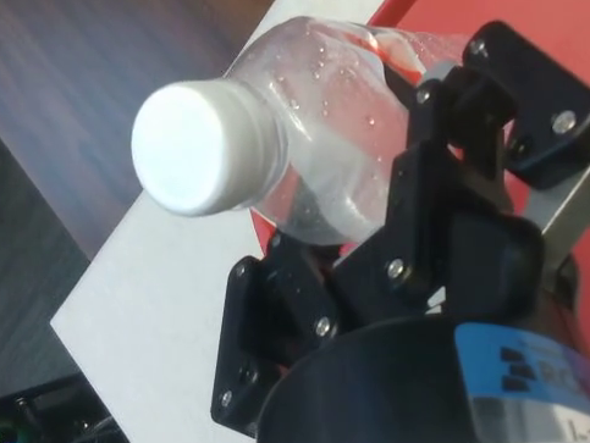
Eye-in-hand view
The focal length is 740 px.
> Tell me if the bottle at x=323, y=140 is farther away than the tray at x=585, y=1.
No
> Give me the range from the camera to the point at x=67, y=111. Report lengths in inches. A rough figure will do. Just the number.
25
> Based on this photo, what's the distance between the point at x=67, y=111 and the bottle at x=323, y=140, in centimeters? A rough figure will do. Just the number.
48
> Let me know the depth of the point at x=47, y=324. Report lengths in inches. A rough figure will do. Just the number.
72
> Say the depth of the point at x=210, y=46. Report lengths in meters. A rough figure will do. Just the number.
0.55
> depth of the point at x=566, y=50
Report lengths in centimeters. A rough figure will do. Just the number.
40
